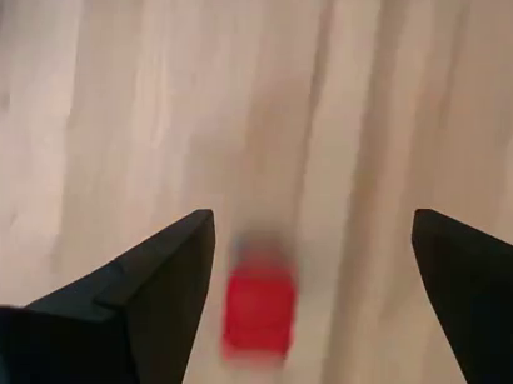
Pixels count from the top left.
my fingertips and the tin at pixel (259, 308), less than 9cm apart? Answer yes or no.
No
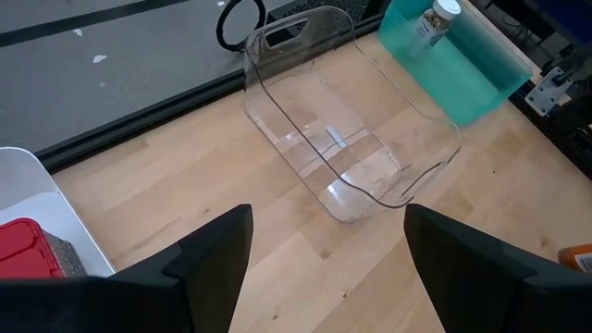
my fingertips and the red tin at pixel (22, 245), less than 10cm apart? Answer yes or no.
No
